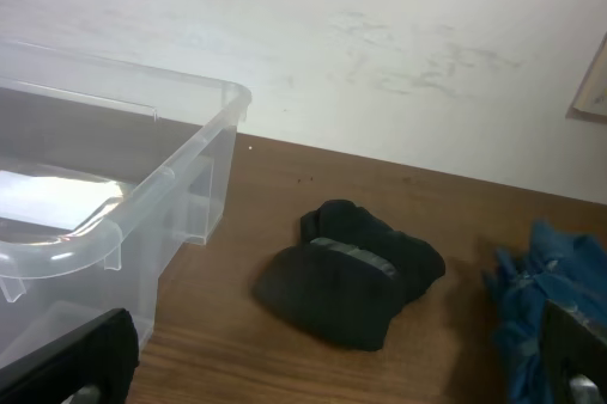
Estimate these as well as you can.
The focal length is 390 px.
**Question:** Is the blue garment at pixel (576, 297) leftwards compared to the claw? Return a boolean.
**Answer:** false

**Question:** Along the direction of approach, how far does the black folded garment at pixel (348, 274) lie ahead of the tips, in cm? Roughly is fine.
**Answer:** Around 18 cm forward.

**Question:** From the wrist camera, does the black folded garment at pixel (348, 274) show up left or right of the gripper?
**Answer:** Right, I think.

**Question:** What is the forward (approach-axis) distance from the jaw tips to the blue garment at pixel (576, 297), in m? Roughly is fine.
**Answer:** Approx. 0.17 m.

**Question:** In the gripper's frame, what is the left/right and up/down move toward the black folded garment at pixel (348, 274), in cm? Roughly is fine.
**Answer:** Move the gripper 2 cm right and 12 cm down.

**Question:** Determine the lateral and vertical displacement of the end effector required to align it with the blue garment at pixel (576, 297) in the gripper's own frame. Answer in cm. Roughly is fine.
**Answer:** The alignment correction needed for the blue garment at pixel (576, 297) in the gripper's own frame is 20 cm right and 13 cm down.

